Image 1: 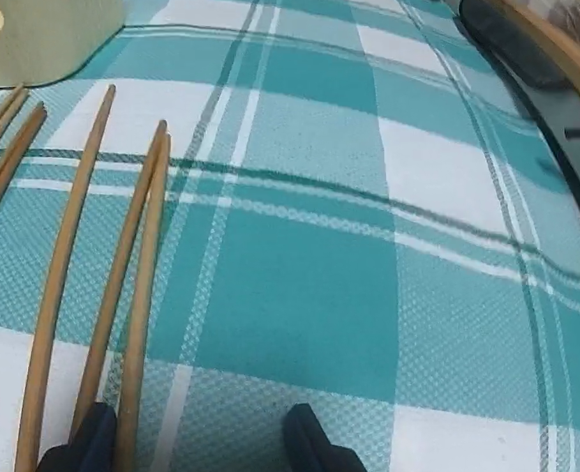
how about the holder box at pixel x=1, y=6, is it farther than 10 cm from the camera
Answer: yes
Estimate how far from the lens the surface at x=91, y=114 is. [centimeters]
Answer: around 19.5 cm
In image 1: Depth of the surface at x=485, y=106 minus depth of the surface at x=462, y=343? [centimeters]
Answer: around 14.8 cm
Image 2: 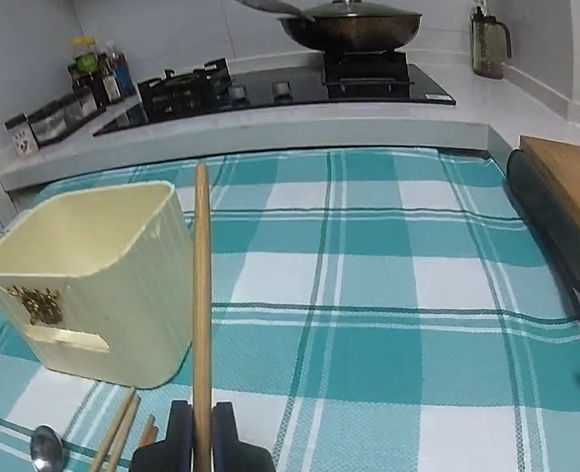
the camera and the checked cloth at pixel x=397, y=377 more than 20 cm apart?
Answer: yes
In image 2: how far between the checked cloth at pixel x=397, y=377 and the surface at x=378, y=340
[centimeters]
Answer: around 4.0 cm
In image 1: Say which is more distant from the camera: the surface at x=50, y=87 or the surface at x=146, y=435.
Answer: the surface at x=50, y=87
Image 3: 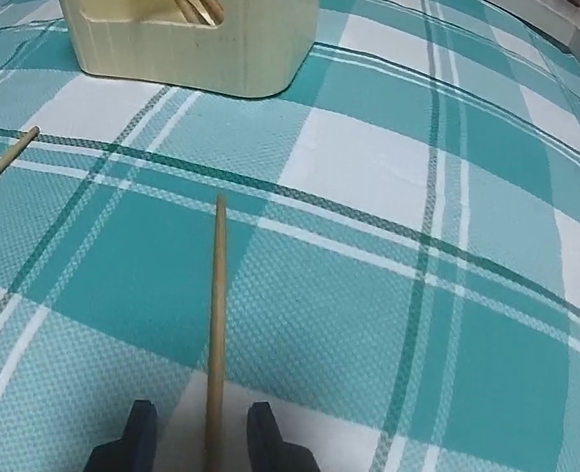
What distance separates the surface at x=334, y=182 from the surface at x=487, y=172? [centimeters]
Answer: around 11.1 cm
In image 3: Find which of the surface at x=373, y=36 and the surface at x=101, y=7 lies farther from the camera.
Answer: the surface at x=373, y=36
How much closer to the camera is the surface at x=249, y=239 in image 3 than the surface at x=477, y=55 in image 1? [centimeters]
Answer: 22.0 cm
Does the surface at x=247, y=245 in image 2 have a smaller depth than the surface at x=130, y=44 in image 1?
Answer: no
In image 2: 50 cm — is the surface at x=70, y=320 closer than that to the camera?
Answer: yes
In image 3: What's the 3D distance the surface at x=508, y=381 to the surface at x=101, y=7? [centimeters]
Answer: around 29.9 cm
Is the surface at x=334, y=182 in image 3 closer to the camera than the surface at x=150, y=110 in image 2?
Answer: yes
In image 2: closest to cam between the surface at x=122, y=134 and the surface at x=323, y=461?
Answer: the surface at x=323, y=461
